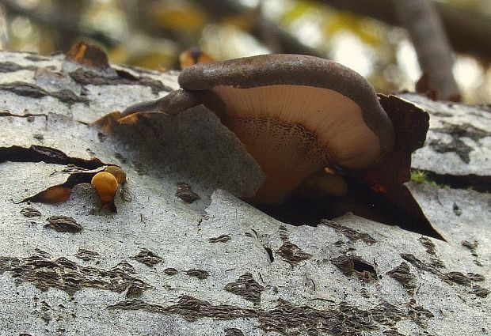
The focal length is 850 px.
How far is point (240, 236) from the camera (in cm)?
20.7
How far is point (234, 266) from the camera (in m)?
0.199
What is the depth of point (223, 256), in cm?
20.1
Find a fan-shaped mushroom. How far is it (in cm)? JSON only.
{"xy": [290, 114], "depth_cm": 22.3}
